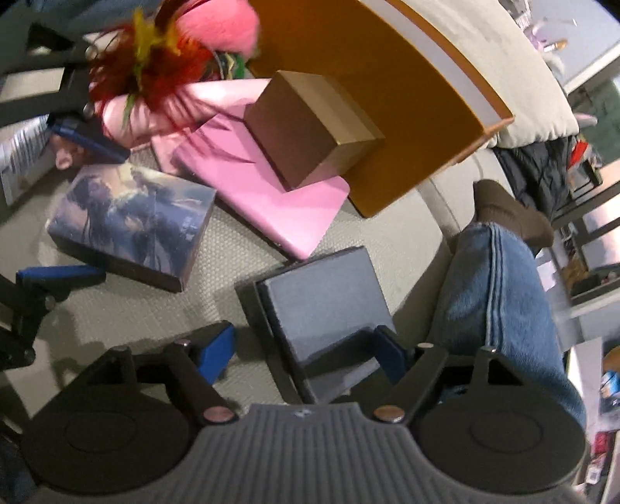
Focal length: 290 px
**How much more remote from the camera is the point at (295, 37) than the point at (144, 358)? Use millimeters. Tell me briefly.**
I'd say 116 mm.

**Which one is deeper in the image, the point at (328, 104) or the dark navy flat lidded box at (326, 306)? Tell me briefly.**
The farther one is the point at (328, 104).

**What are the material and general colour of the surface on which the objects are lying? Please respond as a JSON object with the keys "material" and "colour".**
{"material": "fabric", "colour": "light grey-beige"}

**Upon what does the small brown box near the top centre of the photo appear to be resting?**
A flat pink object

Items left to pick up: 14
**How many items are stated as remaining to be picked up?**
14 items

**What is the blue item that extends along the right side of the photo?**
A person's leg in jeans

